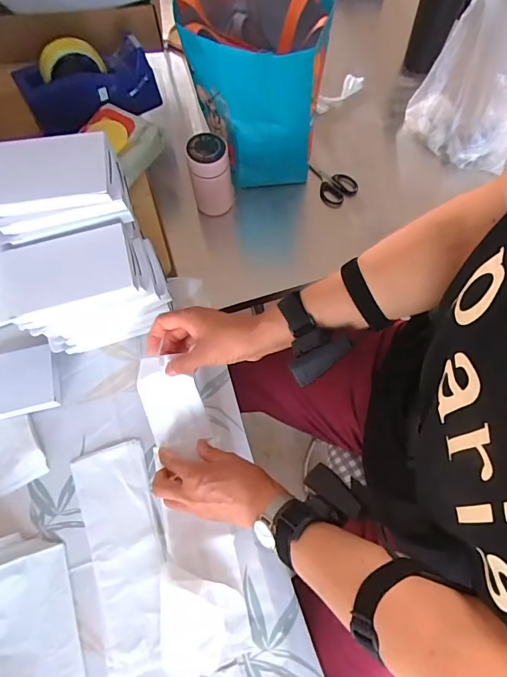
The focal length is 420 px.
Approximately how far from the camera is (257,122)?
64.1cm

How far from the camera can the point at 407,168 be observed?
2.653 feet

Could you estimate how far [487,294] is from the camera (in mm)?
249

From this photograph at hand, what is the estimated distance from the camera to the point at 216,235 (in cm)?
76.0

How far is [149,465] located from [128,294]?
0.221 meters

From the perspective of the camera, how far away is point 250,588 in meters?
0.497

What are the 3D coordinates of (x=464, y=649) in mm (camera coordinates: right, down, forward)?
(141, 207, 268)

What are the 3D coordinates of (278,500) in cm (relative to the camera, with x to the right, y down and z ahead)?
(2.6, 16.7, 43.1)

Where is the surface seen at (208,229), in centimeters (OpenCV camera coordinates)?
(-7.9, -19.3, 75.9)

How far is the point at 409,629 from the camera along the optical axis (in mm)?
294

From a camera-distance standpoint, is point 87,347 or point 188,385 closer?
point 188,385

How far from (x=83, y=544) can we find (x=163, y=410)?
0.186 metres

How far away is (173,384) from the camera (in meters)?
0.522

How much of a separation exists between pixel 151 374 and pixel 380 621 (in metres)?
0.347

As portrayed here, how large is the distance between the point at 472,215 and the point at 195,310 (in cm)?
30.0

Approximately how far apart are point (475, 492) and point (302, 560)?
192mm

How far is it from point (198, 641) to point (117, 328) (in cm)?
38.8

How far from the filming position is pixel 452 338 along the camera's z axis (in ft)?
0.933

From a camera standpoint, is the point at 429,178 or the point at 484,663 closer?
the point at 484,663

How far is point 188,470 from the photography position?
1.559 feet

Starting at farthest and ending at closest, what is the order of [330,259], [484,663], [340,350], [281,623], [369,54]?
[369,54]
[330,259]
[281,623]
[340,350]
[484,663]

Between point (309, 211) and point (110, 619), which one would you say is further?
point (309, 211)

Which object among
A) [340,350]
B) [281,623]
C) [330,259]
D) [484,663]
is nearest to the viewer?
[484,663]
